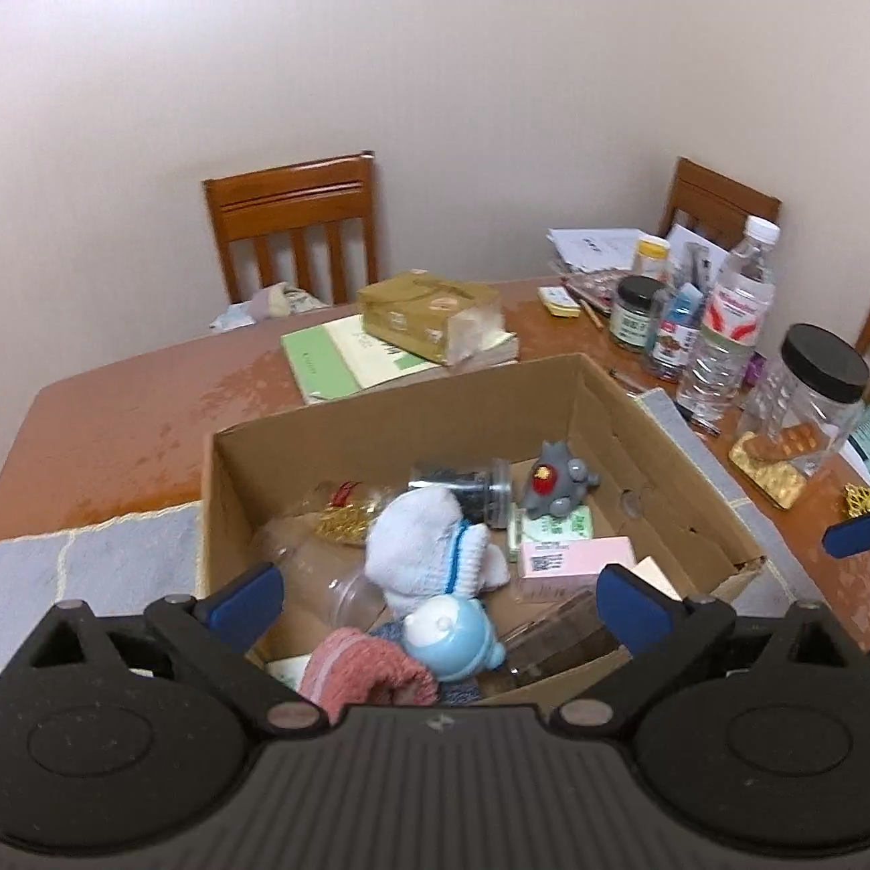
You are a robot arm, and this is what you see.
If I flick the black-lidded jar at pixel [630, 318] sideways toward whichever left-or-right border of the image is closest, does it go right or left? Answer: Right
If a curtain were drawn across the photo starting from the right edge, would the black-lidded jar be hidden before the centre is? Answer: Yes
